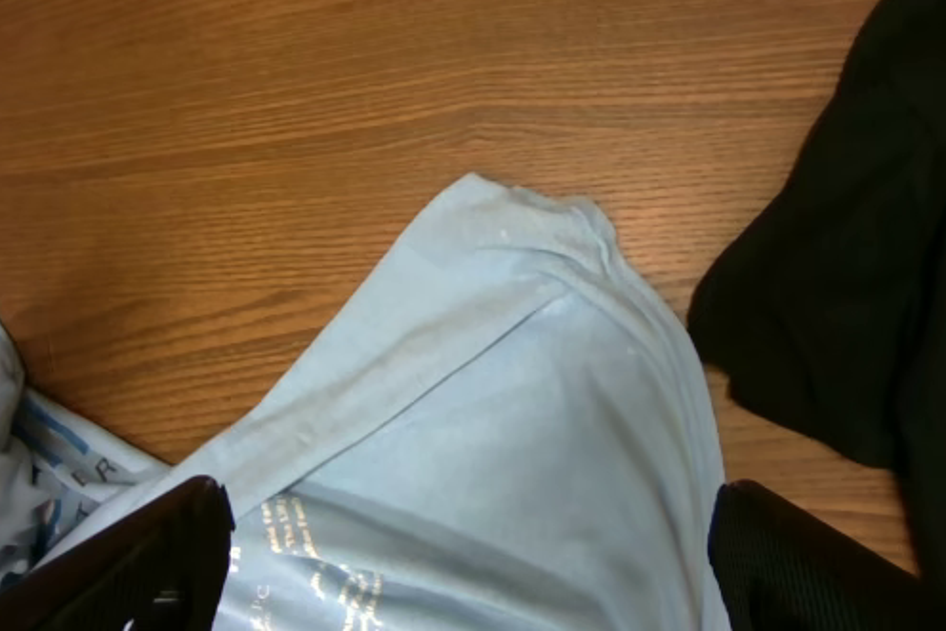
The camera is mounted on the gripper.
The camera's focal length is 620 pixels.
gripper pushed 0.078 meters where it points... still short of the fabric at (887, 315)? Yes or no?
Yes.

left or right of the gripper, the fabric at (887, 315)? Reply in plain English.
Right, judging by the image.

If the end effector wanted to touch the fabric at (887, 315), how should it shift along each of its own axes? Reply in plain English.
The gripper should go 0.195 meters to the right, 0.061 meters down and 0.186 meters forward.

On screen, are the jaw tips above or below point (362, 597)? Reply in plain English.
The jaw tips appear above point (362, 597) in the picture.

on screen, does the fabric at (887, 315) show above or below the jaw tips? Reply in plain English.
The fabric at (887, 315) appears above the jaw tips in the photo.

